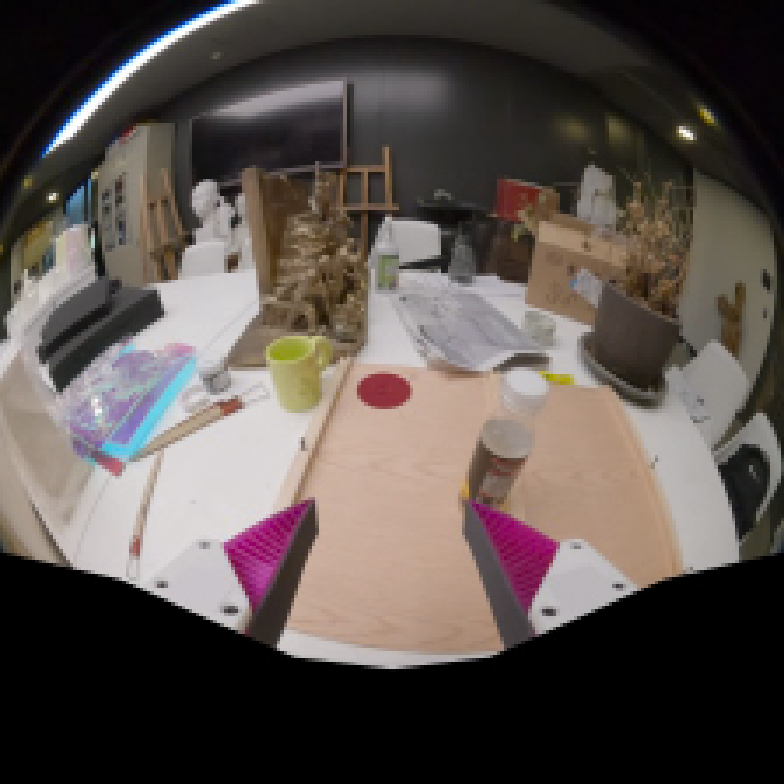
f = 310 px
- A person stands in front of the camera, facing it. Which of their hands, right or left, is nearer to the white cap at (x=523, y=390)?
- Left
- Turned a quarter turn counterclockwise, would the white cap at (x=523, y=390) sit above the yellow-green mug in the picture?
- Yes
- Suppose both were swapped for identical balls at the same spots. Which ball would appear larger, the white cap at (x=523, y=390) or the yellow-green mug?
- The white cap
